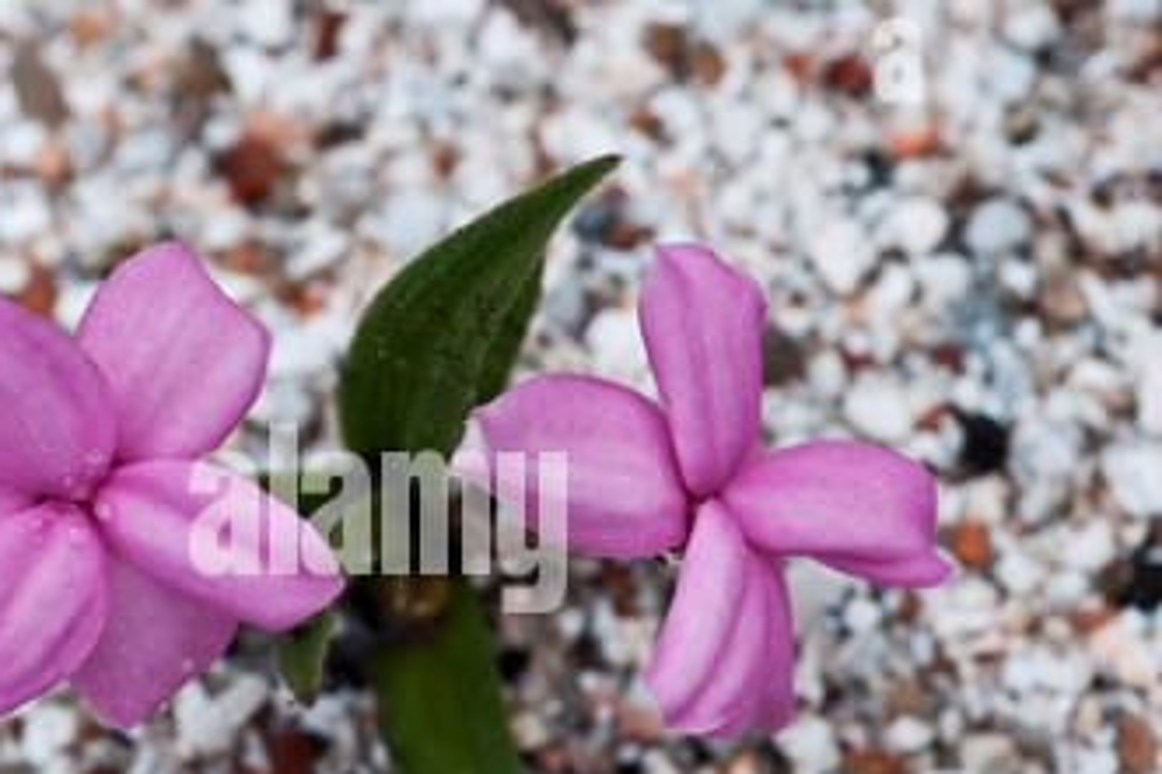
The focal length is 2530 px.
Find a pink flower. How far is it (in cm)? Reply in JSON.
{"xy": [78, 495], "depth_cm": 12.9}
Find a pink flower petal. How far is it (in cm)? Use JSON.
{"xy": [705, 358], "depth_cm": 13.0}
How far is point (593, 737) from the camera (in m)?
0.174
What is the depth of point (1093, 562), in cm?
17.4
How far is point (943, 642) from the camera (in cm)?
17.3
